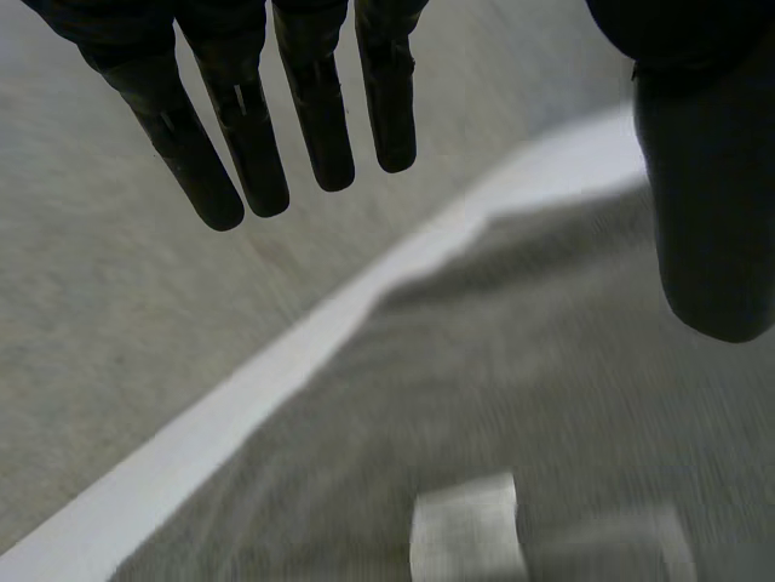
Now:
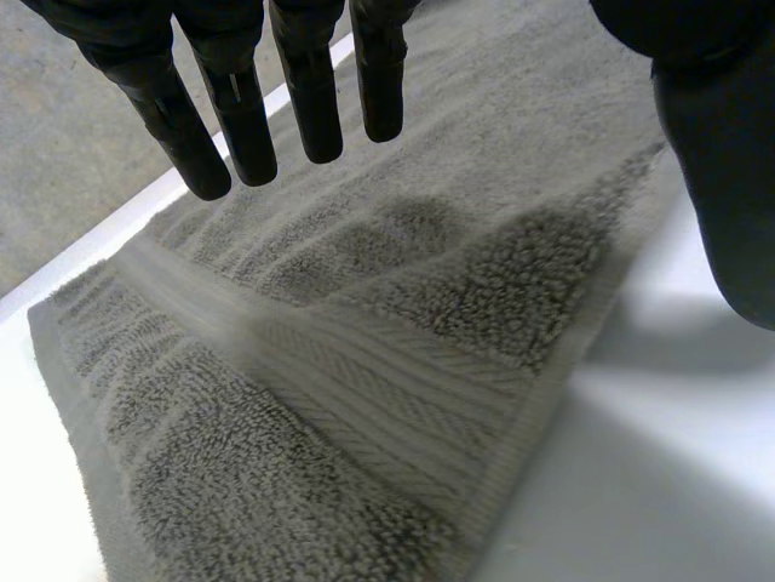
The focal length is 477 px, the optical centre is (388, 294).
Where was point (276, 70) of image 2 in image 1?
[266, 333]
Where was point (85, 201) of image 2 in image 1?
[40, 490]
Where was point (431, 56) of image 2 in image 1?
[442, 381]
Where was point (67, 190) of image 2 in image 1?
[21, 481]
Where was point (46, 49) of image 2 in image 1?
[34, 336]
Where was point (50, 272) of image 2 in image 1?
out of view
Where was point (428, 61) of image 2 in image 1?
[439, 389]
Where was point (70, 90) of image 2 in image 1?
[50, 372]
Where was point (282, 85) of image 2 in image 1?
[272, 348]
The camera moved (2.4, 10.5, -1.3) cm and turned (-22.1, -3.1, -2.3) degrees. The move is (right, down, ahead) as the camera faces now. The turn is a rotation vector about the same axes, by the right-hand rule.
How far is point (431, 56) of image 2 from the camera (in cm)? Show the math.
In image 1: (442, 381)
Lens distortion: small
Without the rotation = (442, 381) rotated by (22.1, 3.1, 2.3) degrees = (469, 197)
Disparity in y = 197 - 56 = 141 px
Pixels from centre = 197 - 294 = -97 px
Depth = (focal length * move down - pixels from centre * move ahead) / disparity = (477 * 10.5 - (-97) * (-1.3)) / 141 = (5008.5 - 126.1) / 141 = 4882.4 / 141 = 34.6 cm
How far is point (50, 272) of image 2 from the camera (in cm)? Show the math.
In image 1: out of view, so can't triangulate
Depth ~ 56.0 cm
